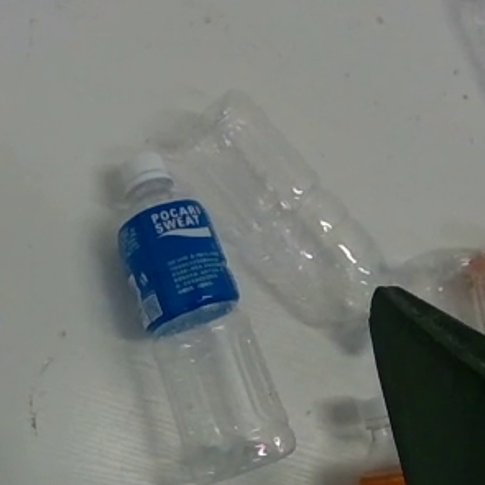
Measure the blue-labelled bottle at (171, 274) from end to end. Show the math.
Real span ≈ 21.1 cm
Opposite edges: (129, 162), (247, 471)
Span in the image = √((247 − 129)² + (471 − 162)²) = 331 px
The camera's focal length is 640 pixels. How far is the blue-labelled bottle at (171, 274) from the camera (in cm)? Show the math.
Depth = focal length × real span ÷ span in the image = 640 × 21.1 ÷ 331 = 40.8 cm
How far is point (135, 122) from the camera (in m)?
0.464
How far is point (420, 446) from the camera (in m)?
0.117
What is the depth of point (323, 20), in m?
0.567
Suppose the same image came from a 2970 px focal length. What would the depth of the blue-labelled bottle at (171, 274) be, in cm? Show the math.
Depth = focal length × real span ÷ span in the image = 2970 × 21.1 ÷ 331 = 189.3 cm
